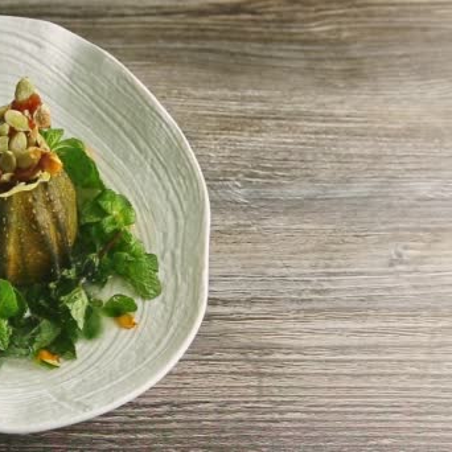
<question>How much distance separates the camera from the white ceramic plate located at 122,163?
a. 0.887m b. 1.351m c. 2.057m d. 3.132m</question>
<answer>a</answer>
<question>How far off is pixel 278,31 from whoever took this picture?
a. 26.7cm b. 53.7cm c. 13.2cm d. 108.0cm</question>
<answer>d</answer>
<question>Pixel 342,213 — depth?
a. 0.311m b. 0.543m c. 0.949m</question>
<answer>c</answer>
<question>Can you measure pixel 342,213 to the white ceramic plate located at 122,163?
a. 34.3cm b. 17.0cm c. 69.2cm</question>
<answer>b</answer>
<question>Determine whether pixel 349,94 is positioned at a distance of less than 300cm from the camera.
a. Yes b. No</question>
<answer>a</answer>
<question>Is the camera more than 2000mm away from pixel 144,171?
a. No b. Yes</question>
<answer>a</answer>
